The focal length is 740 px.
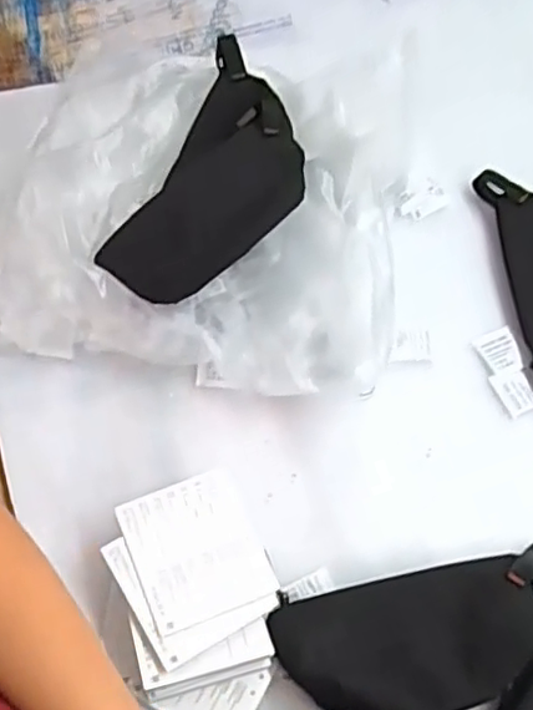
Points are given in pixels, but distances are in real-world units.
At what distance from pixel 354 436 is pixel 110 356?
0.220m

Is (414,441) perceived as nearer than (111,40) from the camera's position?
Yes

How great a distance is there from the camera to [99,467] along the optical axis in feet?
1.962

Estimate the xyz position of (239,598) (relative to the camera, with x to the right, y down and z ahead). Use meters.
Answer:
(-0.020, 0.174, 0.505)

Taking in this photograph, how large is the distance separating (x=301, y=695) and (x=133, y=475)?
0.707ft

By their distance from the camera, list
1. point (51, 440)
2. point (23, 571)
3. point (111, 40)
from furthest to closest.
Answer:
point (111, 40) > point (51, 440) > point (23, 571)

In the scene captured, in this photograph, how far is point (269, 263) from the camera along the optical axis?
67.2cm

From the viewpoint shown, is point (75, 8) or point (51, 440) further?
point (75, 8)

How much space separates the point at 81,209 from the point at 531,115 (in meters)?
0.447

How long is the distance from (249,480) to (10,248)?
0.291 meters

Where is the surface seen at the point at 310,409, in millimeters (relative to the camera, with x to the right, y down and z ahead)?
(34, 49, 618)

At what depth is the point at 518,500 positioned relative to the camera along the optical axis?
0.595 m

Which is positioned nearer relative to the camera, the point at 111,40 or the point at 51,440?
the point at 51,440

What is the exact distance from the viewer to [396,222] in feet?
2.440

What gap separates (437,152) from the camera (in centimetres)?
74.2

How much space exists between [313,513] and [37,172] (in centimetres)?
37.1

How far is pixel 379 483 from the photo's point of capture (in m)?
0.590

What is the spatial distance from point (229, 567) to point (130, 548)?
0.242ft

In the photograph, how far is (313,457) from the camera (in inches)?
23.72

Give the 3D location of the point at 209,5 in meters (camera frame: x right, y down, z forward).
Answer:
(-0.071, -0.393, 0.893)

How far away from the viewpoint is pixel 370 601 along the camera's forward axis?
1.760 feet

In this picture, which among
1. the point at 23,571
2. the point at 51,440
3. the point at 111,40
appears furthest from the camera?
the point at 111,40

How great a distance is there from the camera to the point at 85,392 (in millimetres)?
622
